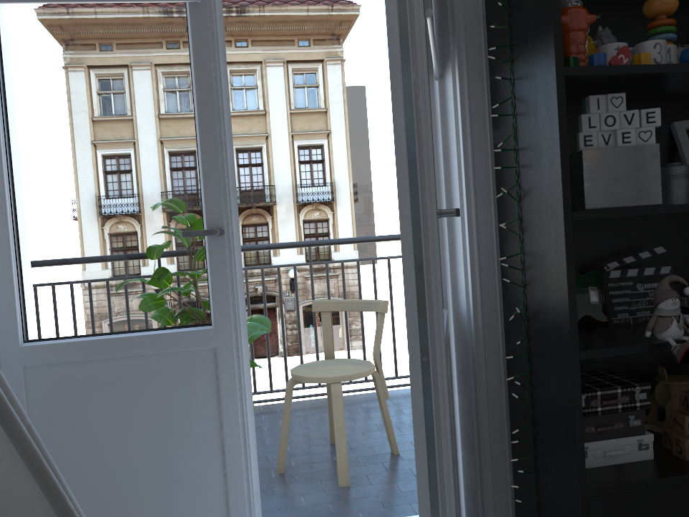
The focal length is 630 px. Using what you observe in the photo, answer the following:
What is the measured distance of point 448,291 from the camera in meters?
1.86

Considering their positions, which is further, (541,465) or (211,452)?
(211,452)

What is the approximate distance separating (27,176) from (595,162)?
4.65 ft

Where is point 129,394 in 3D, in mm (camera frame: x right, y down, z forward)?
(-584, 370, 1715)

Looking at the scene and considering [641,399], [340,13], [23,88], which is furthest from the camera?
[340,13]

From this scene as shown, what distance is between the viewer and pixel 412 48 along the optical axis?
4.12 feet

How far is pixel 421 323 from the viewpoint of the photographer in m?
1.27

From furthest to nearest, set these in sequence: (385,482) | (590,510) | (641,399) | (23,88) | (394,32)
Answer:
(385,482)
(23,88)
(641,399)
(590,510)
(394,32)

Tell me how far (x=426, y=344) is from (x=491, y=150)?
67 centimetres

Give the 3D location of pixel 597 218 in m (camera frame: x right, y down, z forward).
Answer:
(0.54, -0.09, 1.37)

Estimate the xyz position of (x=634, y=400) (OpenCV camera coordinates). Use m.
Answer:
(0.69, 0.34, 1.52)

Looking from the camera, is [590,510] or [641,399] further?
[641,399]

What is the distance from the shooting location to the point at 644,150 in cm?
142

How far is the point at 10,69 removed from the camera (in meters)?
1.65

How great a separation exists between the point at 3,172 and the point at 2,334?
42 cm

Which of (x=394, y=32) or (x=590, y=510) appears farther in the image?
(x=590, y=510)

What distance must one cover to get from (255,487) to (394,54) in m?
1.25

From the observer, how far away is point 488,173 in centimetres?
171

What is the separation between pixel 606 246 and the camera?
174cm

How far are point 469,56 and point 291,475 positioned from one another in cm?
190

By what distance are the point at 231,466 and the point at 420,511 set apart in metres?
0.65

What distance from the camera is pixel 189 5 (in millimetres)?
1707

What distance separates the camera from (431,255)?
1261 mm
